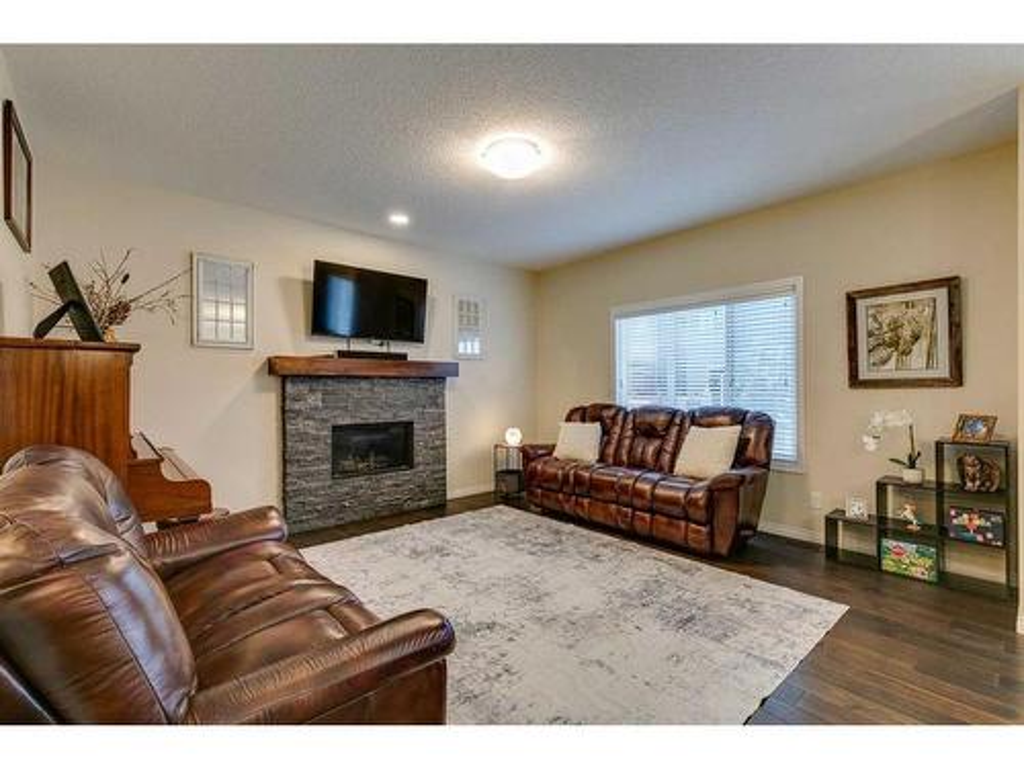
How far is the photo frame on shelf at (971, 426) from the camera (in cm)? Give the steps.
Opposite edges: (953, 427), (995, 429)
Actual span ~ 23.5 cm
Apparent span = sqrt((995 - 953)**2 + (429 - 427)**2) = 42 px
Focal length ~ 500 px
Depth = focal length * actual span / apparent span = 500 * 23.5 / 42 = 279.8 cm
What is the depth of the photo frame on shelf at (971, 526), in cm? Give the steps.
Opposite edges: (945, 522), (1005, 530)
Actual span ~ 33.7 cm
Apparent span = sqrt((1005 - 945)**2 + (530 - 522)**2) = 61 px
Depth = focal length * actual span / apparent span = 500 * 33.7 / 61 = 276.2 cm
